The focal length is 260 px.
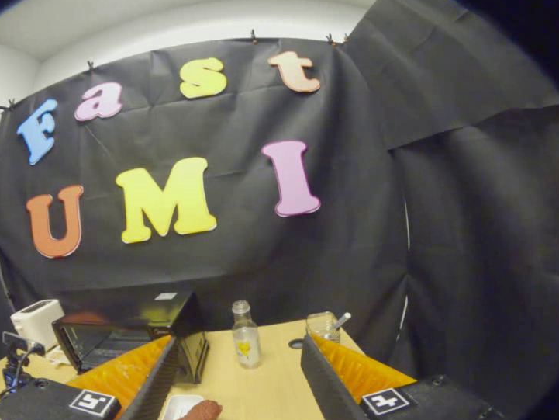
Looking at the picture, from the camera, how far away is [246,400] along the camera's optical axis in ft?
1.188

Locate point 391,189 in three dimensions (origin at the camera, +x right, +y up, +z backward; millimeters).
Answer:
(457, 104, -938)

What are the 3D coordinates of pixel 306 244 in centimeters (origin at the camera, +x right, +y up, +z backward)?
(10.0, -14.0, -89.4)

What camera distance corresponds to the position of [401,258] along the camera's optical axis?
2.988ft

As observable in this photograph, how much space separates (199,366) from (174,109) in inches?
40.56

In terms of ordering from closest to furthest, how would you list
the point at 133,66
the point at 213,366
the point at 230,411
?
1. the point at 230,411
2. the point at 213,366
3. the point at 133,66

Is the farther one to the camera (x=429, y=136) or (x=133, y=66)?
(x=133, y=66)

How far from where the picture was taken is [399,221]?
92.4 centimetres

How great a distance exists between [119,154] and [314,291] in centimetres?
97.2

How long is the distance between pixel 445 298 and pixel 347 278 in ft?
1.303

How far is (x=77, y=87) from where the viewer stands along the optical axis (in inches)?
30.79

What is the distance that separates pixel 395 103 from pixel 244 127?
633 mm

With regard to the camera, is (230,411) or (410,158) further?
(410,158)

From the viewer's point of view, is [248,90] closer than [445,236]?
No

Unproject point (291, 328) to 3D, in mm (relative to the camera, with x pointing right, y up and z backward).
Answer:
(52, -415, -703)

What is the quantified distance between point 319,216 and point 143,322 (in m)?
0.697

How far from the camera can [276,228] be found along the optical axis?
0.887m

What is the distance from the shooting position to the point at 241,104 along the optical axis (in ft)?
3.062

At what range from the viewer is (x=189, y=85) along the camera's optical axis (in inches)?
36.08

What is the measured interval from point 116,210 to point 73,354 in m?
0.615

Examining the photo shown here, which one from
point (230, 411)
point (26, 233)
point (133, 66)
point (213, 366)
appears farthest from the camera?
point (133, 66)

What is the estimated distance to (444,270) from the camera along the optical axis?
0.685 m

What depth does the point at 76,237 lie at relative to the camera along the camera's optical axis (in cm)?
73.8
